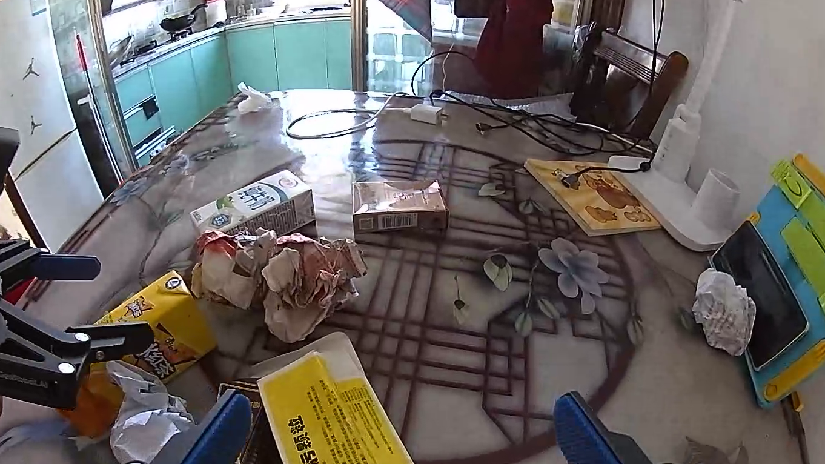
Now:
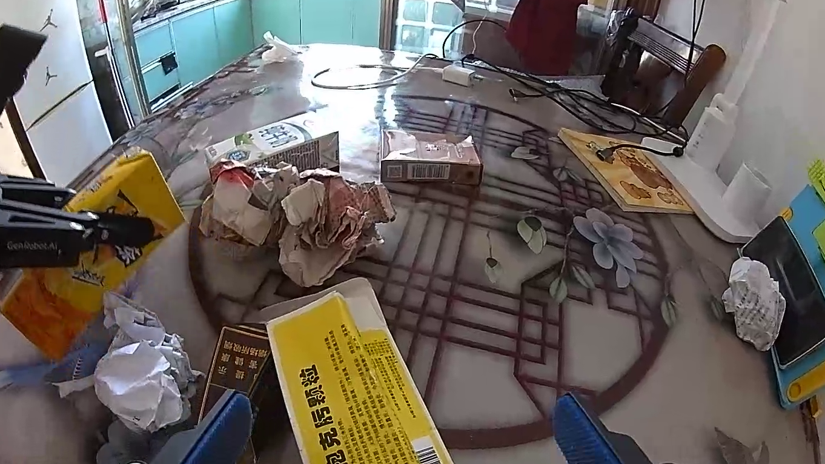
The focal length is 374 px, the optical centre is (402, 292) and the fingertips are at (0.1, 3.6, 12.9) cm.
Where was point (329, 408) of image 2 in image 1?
[314, 451]
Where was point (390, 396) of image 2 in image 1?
[368, 437]
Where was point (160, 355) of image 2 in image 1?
[169, 422]
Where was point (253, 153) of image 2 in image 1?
[234, 217]
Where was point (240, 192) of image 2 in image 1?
[224, 262]
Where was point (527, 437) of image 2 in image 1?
[498, 463]
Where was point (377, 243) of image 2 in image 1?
[352, 296]
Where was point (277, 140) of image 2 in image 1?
[256, 202]
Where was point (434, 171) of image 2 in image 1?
[402, 220]
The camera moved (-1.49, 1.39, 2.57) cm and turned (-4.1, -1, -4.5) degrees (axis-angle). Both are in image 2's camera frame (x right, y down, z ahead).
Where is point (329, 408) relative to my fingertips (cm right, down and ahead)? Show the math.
Same point in image 1: (314, 451)
Lens distortion: too large to triangulate
Depth ≈ 14.4 cm
Right of the camera ≈ -3.0 cm
Down from the camera ≈ 4.7 cm
From the fingertips = (right, down, depth) - fingertips = (-3.0, 4.7, 14.4) - (0.1, 3.6, 12.9) = (-3.1, 1.1, 1.5) cm
If I closed now, would that point be between the fingertips? maybe
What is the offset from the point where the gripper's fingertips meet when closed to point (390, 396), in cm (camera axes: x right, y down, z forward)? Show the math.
Same point in image 1: (368, 437)
Lens distortion: small
Without the rotation = (368, 437) rotated by (4.1, 1, 4.5) degrees = (365, 404)
Parallax in x = 365 - 390 = -25 px
Pixels from centre = 365 - 402 = -37 px
Depth = (focal length * move right - pixels from centre * move ahead) / parallax = (374 * (-1.49) - (-37) * 2.57) / (-25) = (-557.26 - (-95.09)) / (-25) = -462.17 / (-25) = 18.5 cm
Right of the camera ≈ -0.6 cm
Down from the camera ≈ 5.3 cm
From the fingertips = (right, down, depth) - fingertips = (-0.6, 5.3, 18.5) - (0.1, 3.6, 12.9) = (-0.7, 1.7, 5.6) cm
If I closed now, would that point be between the fingertips? no
